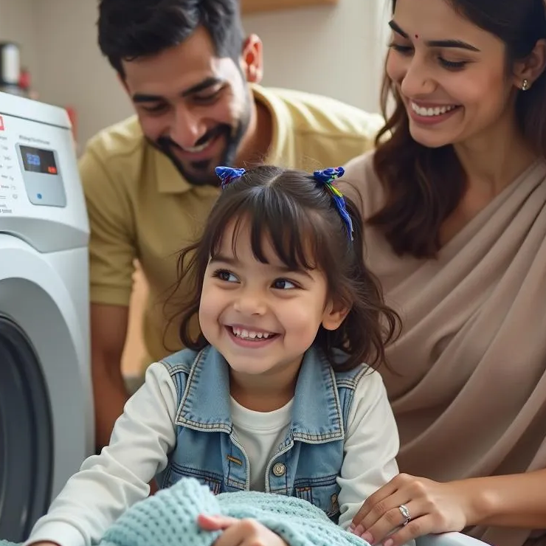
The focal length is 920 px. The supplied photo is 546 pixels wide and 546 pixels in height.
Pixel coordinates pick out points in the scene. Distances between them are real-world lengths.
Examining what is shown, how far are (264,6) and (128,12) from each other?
1.01 metres

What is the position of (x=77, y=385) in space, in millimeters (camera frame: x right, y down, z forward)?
(-282, 163, 1334)

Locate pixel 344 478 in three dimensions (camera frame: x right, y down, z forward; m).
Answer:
(0.08, 0.24, 1.07)

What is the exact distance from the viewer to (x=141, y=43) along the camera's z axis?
151 centimetres

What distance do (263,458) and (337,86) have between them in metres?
1.58

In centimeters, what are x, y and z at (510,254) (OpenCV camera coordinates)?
(33, -3, 130)

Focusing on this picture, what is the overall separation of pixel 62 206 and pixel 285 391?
0.43 m

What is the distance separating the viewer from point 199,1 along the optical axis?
5.18ft

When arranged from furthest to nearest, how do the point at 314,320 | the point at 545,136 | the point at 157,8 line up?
the point at 157,8
the point at 545,136
the point at 314,320

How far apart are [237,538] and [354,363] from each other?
1.33ft

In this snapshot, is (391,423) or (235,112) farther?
(235,112)

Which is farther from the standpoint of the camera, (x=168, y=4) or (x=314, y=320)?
(x=168, y=4)

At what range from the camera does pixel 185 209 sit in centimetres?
170

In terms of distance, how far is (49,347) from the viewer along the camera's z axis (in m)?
1.31

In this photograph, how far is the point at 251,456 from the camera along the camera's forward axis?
1.09 meters

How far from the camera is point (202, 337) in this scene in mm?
1192

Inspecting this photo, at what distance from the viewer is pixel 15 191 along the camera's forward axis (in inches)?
46.5

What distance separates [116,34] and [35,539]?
3.06 ft

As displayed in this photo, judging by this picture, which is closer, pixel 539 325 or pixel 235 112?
pixel 539 325

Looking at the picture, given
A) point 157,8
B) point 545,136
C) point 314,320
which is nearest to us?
point 314,320

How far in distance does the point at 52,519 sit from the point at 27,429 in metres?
0.46

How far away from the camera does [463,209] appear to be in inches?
55.0

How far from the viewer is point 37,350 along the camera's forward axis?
130cm
